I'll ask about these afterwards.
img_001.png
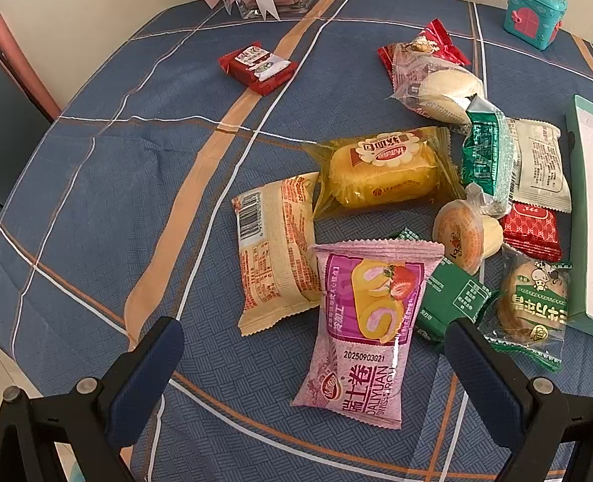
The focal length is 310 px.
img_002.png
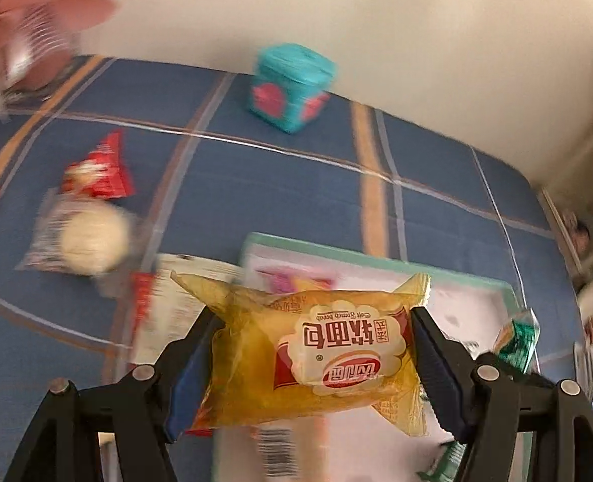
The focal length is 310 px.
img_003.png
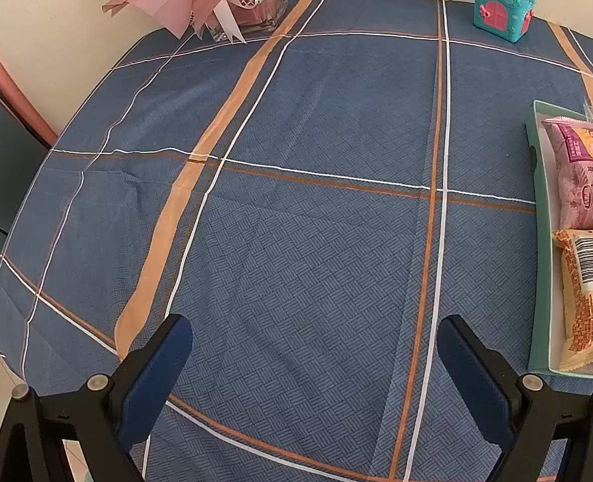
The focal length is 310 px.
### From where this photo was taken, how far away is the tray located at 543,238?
Relative to the camera, the tray located at 543,238 sits at a depth of 16.5 centimeters.

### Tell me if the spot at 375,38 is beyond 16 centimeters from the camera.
yes

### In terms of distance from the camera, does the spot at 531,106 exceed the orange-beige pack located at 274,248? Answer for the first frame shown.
yes

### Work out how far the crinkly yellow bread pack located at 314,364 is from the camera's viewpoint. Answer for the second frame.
Relative to the camera, the crinkly yellow bread pack located at 314,364 sits at a depth of 9.2 centimeters.

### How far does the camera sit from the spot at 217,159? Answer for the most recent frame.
The camera sees the spot at 217,159 at a depth of 28.9 centimeters.

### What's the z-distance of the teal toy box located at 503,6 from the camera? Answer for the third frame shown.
The distance from the camera to the teal toy box located at 503,6 is 23.8 centimeters.

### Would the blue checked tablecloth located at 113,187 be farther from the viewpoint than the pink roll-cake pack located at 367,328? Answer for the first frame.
yes

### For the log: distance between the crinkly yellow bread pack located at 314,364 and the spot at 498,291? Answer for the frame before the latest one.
The real-world distance between the crinkly yellow bread pack located at 314,364 and the spot at 498,291 is approximately 30.8 centimeters.

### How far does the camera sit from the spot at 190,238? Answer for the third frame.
From the lens, the spot at 190,238 is about 25.7 centimeters away.

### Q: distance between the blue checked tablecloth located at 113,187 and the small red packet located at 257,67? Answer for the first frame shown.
The distance of the blue checked tablecloth located at 113,187 from the small red packet located at 257,67 is about 19.3 centimeters.

